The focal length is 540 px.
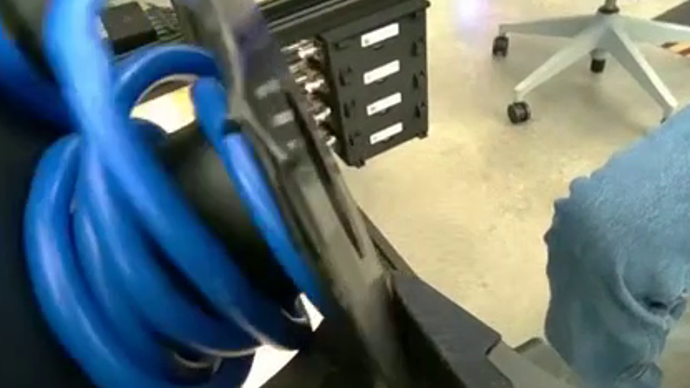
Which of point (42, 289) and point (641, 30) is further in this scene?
point (641, 30)

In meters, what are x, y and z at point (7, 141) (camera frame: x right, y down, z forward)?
(-0.061, -0.009, 0.094)

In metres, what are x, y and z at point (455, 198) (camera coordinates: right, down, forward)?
(0.289, 0.012, 1.427)

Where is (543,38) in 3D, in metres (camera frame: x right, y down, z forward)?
(0.709, -0.555, 1.962)

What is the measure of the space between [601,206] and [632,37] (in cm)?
135.0

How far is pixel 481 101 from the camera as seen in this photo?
173.3cm

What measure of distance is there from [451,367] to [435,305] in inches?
0.82

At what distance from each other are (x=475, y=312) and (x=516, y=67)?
1.02 metres

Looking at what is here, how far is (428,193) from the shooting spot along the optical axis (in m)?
1.46

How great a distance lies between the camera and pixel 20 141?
9.7 centimetres

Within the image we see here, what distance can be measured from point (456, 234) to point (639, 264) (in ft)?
2.65

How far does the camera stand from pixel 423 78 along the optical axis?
638mm

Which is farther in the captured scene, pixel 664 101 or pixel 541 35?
pixel 541 35

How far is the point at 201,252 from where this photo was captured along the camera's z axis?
0.287 feet

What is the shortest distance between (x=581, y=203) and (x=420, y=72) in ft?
0.75

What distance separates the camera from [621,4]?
190.0cm

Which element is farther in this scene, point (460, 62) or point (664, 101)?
point (460, 62)

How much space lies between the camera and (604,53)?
173.7cm

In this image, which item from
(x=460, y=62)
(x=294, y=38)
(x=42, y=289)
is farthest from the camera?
(x=460, y=62)

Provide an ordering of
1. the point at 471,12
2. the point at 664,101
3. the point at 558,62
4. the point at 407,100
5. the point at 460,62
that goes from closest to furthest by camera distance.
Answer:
the point at 407,100 < the point at 664,101 < the point at 558,62 < the point at 460,62 < the point at 471,12

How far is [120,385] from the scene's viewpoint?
91 mm

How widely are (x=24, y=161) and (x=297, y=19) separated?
0.48m

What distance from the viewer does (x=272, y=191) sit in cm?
7.2
